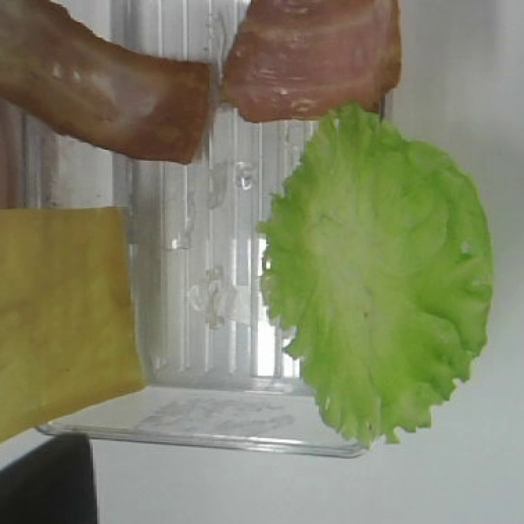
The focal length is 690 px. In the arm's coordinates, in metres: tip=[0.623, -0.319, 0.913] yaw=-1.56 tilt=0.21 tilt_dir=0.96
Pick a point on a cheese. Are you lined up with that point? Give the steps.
Cheese: pixel (43, 319)
Where the gripper would land: (408, 326)
Offset right in the picture ≈ -0.133 m
Offset up in the picture ≈ -0.009 m
Picture right, in the arm's axes = (cos(yaw), sin(yaw)) = (cos(-1.56), sin(-1.56)) = (0.011, -1.000)
Picture up, in the arm's axes = (-sin(yaw), cos(yaw)) = (1.000, 0.011)
Move = offset right × picture right + offset up × picture up = -0.133 × (0.011, -1.000) + (-0.009) × (1.000, 0.011) = (-0.010, 0.133) m
Target = tip + move = (0.623, -0.319) + (-0.010, 0.133) = (0.613, -0.186) m
Distance to move = √((-0.010)² + 0.133²) = 0.133 m
Lined up (within 0.02 m)? 0.133 ≥ 0.02, so no
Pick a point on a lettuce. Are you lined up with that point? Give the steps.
Lettuce: pixel (381, 271)
Where the gripper would land: (408, 326)
Offset right in the picture ≈ -0.010 m
Offset up in the picture ≈ 0.015 m
Picture right, in the arm's axes = (cos(yaw), sin(yaw)) = (cos(-1.56), sin(-1.56)) = (0.011, -1.000)
Picture up, in the arm's axes = (-sin(yaw), cos(yaw)) = (1.000, 0.011)
Move = offset right × picture right + offset up × picture up = -0.010 × (0.011, -1.000) + 0.015 × (1.000, 0.011) = (0.015, 0.010) m
Target = tip + move = (0.623, -0.319) + (0.015, 0.010) = (0.638, -0.309) m
Distance to move = √(0.015² + 0.010²) = 0.018 m
Lined up (within 0.02 m)? 0.018 < 0.02, so yes
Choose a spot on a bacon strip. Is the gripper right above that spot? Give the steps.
Bacon strip: pixel (71, 76)
Where the gripper would land: (408, 326)
Offset right in the picture ≈ -0.133 m
Offset up in the picture ≈ 0.077 m
Picture right, in the arm's axes = (cos(yaw), sin(yaw)) = (cos(-1.56), sin(-1.56)) = (0.011, -1.000)
Picture up, in the arm's axes = (-sin(yaw), cos(yaw)) = (1.000, 0.011)
Move = offset right × picture right + offset up × picture up = -0.133 × (0.011, -1.000) + 0.077 × (1.000, 0.011) = (0.076, 0.134) m
Target = tip + move = (0.623, -0.319) + (0.076, 0.134) = (0.699, -0.185) m
Distance to move = √(0.076² + 0.134²) = 0.154 m
Lined up (within 0.02 m)? 0.154 ≥ 0.02, so no
